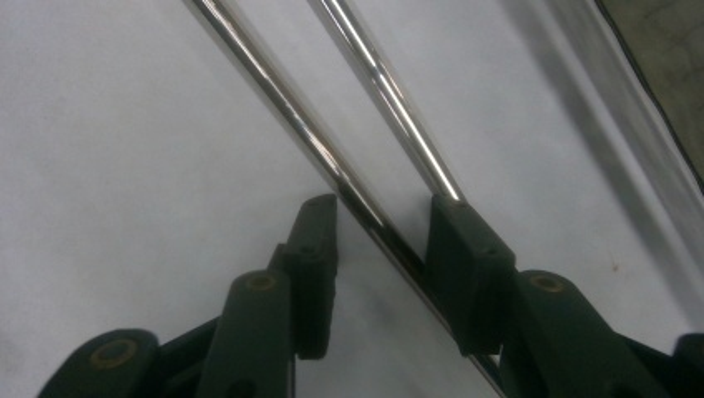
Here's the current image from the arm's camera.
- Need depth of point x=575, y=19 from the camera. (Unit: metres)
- 0.105 m
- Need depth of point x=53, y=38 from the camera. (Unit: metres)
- 0.101 m
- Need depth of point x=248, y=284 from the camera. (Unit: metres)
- 0.064 m
